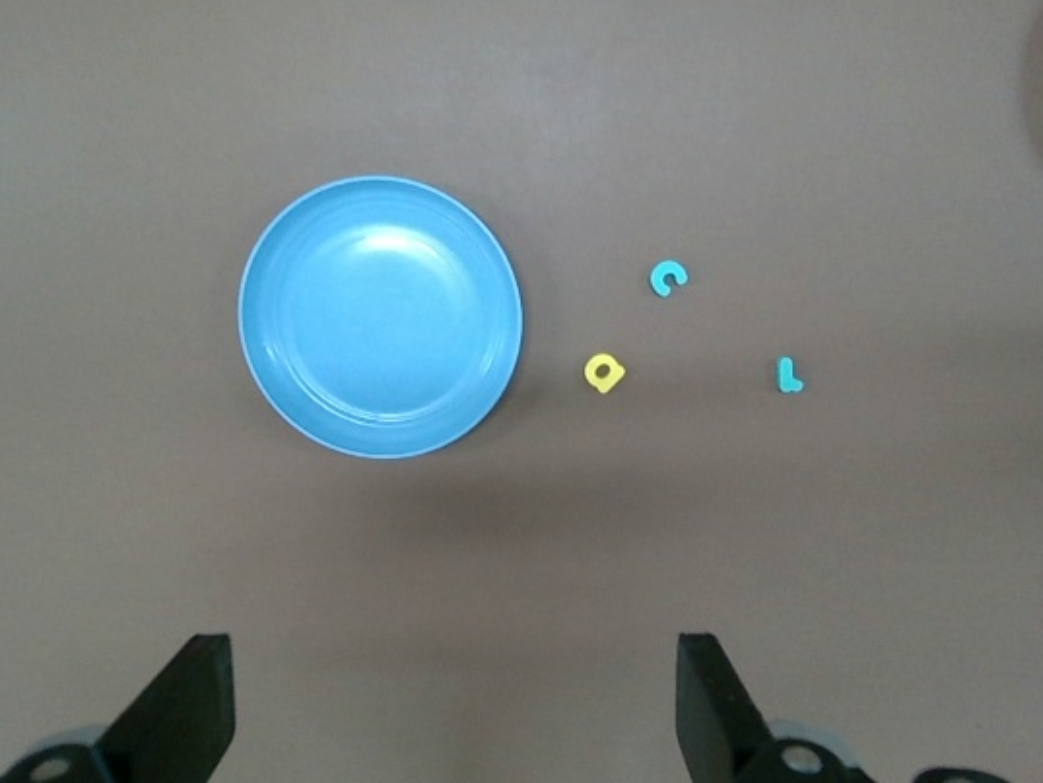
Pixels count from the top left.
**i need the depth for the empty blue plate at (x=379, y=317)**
54.0 centimeters

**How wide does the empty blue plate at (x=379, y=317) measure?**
20.1 centimeters

